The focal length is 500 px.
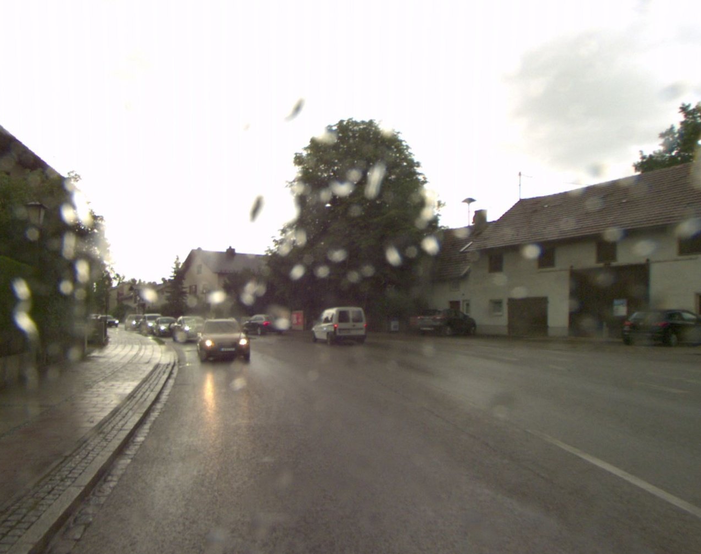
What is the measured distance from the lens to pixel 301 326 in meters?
40.9

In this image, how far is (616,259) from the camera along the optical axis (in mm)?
27570

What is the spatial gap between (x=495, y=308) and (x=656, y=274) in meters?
8.65

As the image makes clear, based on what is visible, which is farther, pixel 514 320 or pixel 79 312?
pixel 514 320

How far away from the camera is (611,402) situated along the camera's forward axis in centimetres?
943

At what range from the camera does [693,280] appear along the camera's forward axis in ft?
82.1

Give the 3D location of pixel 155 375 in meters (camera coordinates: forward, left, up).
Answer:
(12.45, 5.27, -2.61)

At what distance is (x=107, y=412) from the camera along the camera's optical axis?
7398 mm

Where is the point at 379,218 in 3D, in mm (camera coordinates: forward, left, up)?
(33056, -1456, 3615)

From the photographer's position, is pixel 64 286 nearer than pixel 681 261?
Yes

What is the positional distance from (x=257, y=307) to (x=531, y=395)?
3902cm

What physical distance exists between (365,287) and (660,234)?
47.9 ft

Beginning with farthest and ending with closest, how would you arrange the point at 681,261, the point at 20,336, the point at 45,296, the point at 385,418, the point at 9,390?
1. the point at 681,261
2. the point at 45,296
3. the point at 20,336
4. the point at 9,390
5. the point at 385,418

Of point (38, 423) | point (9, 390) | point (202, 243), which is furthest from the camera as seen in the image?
point (202, 243)

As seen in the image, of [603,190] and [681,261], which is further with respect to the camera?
[603,190]

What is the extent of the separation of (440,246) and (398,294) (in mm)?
8634

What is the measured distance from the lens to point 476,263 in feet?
111

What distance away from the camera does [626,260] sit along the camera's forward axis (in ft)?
89.0

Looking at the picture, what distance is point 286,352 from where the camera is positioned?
20499 millimetres

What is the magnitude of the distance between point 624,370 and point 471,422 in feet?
26.4

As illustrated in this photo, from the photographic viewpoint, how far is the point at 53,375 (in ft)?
37.3

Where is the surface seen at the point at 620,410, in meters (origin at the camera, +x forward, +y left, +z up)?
(8.63, -4.12, -2.16)

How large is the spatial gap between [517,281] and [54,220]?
2584 centimetres
